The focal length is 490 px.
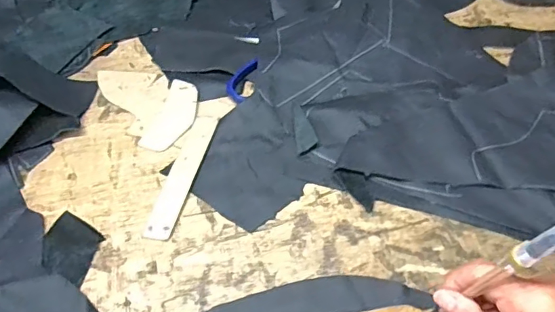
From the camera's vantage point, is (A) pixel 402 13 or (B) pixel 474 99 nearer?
(B) pixel 474 99

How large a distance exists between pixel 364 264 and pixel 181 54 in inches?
11.61

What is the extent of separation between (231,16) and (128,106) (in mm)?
163

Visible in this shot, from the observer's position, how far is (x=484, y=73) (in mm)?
511

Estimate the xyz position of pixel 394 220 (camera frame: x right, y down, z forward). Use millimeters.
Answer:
(98, 54, 427)

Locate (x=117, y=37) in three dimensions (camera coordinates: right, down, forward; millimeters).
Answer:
(-190, -141, 564)

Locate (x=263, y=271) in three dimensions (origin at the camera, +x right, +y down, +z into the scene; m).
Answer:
(-0.012, 0.093, 0.404)

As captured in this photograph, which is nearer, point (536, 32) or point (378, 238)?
point (378, 238)

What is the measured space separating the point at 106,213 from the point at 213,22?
0.837 feet

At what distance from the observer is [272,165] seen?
1.494ft

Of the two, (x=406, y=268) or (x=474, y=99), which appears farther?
(x=474, y=99)

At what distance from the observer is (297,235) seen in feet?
1.384

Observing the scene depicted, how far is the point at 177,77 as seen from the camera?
51.4 cm

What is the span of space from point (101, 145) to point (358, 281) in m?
0.274

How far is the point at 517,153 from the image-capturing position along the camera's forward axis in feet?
1.484

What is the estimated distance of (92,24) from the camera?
57.2 cm

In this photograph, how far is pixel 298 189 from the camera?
44.6 cm

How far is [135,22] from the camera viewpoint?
57.5 cm

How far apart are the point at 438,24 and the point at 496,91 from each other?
0.348 ft

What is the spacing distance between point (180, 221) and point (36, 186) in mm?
148

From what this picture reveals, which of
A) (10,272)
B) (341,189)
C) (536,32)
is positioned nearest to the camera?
(10,272)

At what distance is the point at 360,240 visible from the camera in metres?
0.418

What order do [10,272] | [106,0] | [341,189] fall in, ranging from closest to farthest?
[10,272] < [341,189] < [106,0]
